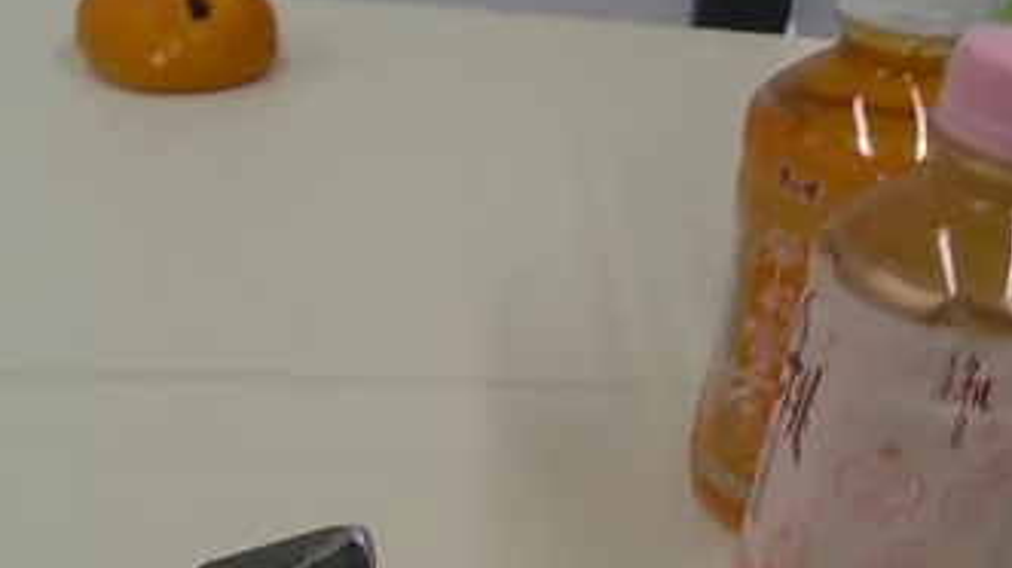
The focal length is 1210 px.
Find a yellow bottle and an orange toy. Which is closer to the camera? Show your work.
Yellow bottle: at (842, 120), depth ≈ 27.4 cm
Orange toy: at (163, 29), depth ≈ 51.7 cm
Comparison: 27.4 < 51.7
Closer to the camera: yellow bottle
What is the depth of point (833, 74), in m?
0.28
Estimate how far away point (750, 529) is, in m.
0.28
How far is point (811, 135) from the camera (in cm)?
27.5
